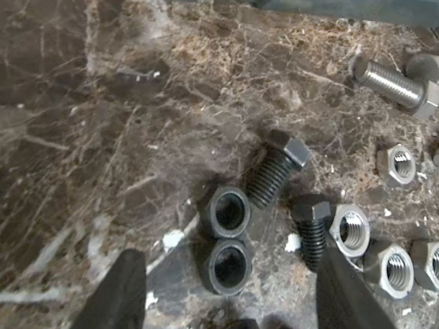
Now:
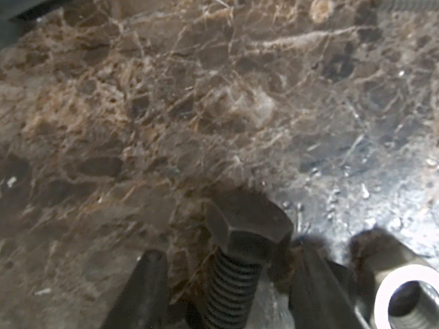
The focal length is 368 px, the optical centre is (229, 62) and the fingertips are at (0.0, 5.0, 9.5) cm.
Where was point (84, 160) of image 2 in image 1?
[200, 83]
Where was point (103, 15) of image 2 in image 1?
[232, 15]
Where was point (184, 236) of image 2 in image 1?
[240, 150]
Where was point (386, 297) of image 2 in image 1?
[340, 220]
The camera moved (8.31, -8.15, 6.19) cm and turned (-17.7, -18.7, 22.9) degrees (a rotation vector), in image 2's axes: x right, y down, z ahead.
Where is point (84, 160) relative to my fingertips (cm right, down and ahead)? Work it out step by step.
Same point in image 1: (200, 83)
Lens distortion: small
Corrected for the turn = (200, 83) rotated by (17.7, 18.7, -22.9) degrees = (308, -46)
Disparity in x = 308 - 84 = 224 px
Pixels from centre = 308 - 229 = 79 px
Depth = (focal length · move right - pixels from centre · move ahead) / disparity = (368 · 8.31 - 79 · 6.19) / 224 = (3058.08 - 489.01) / 224 = 2569.07 / 224 = 11.5 cm
Right of the camera ≈ -4.5 cm
Down from the camera ≈ 2.9 cm
From the fingertips = (right, down, depth) - fingertips = (-4.5, 2.9, 11.5) - (0.0, 5.0, 9.5) = (-4.5, -2.1, 2.0) cm
Between the fingers? no
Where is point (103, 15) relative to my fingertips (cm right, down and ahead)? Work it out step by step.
Same point in image 1: (232, 15)
Lens distortion: small
Corrected for the turn = (232, 15) rotated by (17.7, 18.7, -22.9) degrees = (314, -136)
Disparity in x = 314 - 103 = 211 px
Pixels from centre = 314 - 229 = 85 px
Depth = (focal length · move right - pixels from centre · move ahead) / disparity = (368 · 8.31 - 85 · 6.19) / 211 = (3058.08 - 526.15) / 211 = 2531.93 / 211 = 12.0 cm
Right of the camera = (x - centre x) · depth / focal length = (103 - 229) · 12.0 / 368 = -4.1 cm
Down from the camera = (y - centre y) · depth / focal length = (15 - 62) · 12.0 / 368 = -1.5 cm
From the fingertips = (right, down, depth) - fingertips = (-4.1, -1.5, 12.0) - (0.0, 5.0, 9.5) = (-4.1, -6.5, 2.5) cm
Between the fingers? no
